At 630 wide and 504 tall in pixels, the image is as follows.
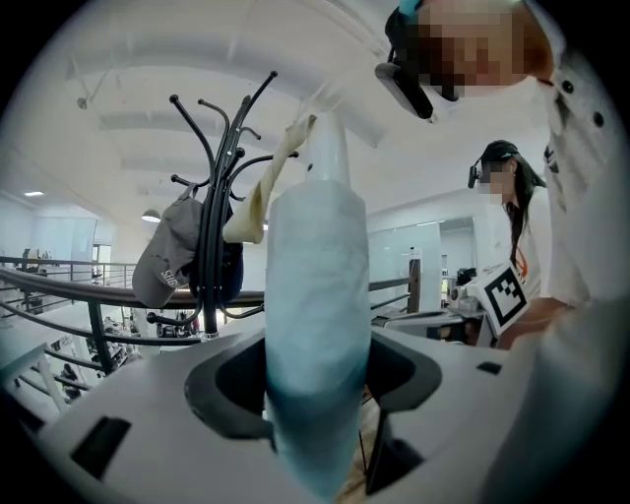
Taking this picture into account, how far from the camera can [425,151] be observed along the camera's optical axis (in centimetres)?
200.6

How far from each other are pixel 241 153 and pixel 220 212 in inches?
6.02

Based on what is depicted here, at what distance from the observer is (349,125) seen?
7.256 feet

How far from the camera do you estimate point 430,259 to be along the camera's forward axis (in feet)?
11.450

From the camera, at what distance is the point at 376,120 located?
6.914 feet

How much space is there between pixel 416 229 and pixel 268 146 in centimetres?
452.3

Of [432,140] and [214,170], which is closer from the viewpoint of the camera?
[214,170]

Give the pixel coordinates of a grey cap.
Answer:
[166, 257]

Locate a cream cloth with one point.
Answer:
[264,196]

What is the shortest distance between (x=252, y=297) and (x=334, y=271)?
2.474 ft

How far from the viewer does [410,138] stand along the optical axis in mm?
2140

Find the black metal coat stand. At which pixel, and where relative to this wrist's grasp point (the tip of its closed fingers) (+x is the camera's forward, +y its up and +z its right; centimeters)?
[219,187], offset (20.5, 21.5, -24.6)

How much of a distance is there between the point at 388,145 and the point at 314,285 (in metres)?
3.706

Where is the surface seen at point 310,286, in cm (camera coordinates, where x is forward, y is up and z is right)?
(7.1, -1.7, -0.2)

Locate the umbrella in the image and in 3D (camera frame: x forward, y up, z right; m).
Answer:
(317,314), at (0.068, -0.030, 0.001)

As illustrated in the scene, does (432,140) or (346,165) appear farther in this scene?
(432,140)

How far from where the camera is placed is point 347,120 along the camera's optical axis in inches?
83.81

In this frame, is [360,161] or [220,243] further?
[360,161]

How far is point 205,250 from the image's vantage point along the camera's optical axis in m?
0.295

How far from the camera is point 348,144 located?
2739mm

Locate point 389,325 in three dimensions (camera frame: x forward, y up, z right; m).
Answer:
(0.181, -0.101, 0.102)
